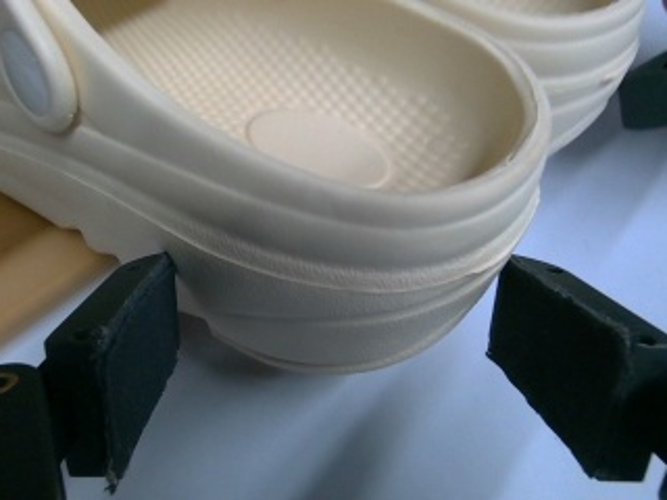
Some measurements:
Where along the depth axis is the spot at pixel <601, 288>, counting from the camera?
=> 0.17 meters or so.
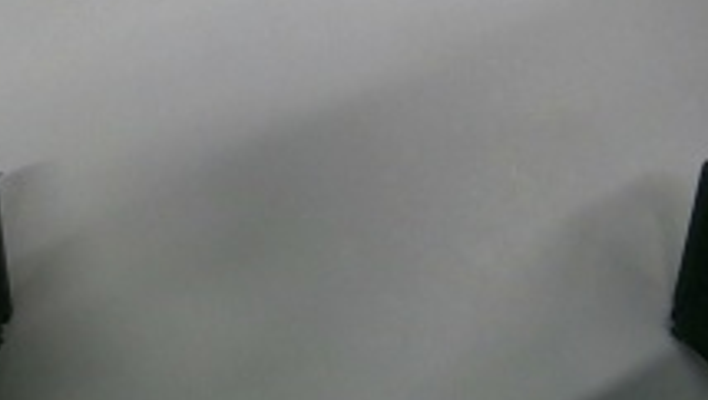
Where along the depth axis is the spot at pixel <47, 368>, counting from the camera?
=> 0.09 meters or so.
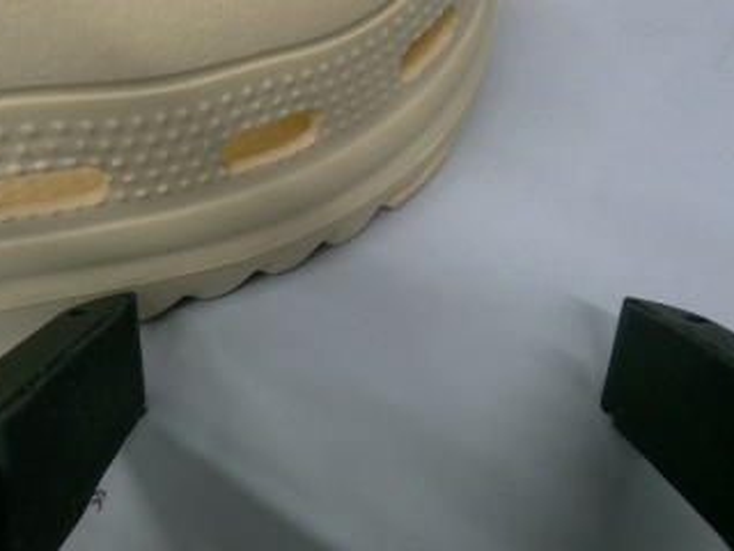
Where along the depth axis is the spot at pixel <565, 418>, counting from the camera?
=> 0.11 meters or so.
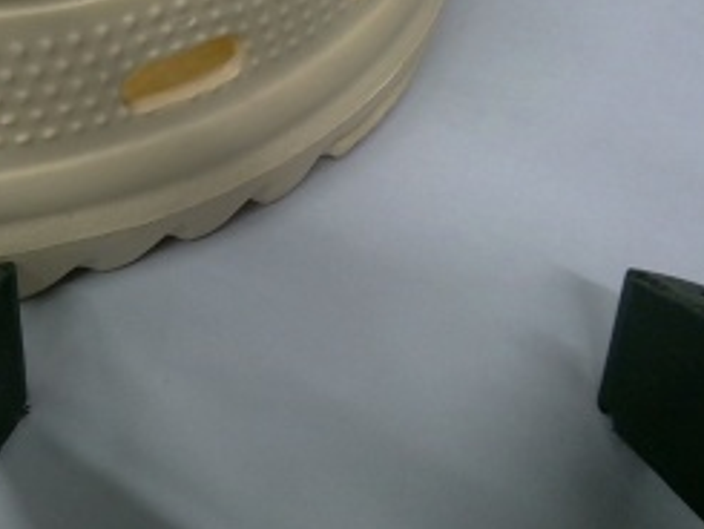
Where along the depth axis is the spot at pixel <541, 234>, counting from the camera?
=> 0.12 meters or so.
